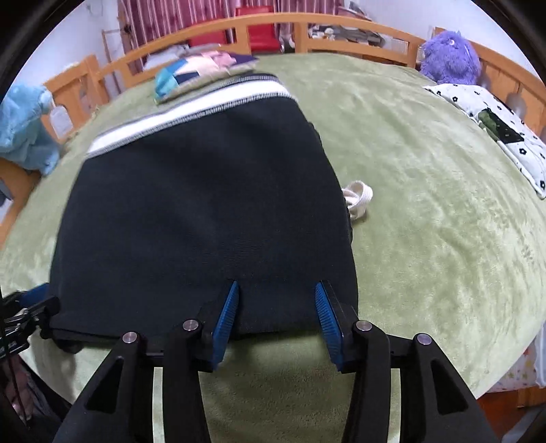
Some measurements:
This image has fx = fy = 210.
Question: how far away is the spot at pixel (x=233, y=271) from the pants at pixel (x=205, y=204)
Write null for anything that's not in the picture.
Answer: 5.4cm.

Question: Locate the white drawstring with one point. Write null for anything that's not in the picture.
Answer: (x=358, y=201)

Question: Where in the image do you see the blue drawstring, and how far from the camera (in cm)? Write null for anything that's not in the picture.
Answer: null

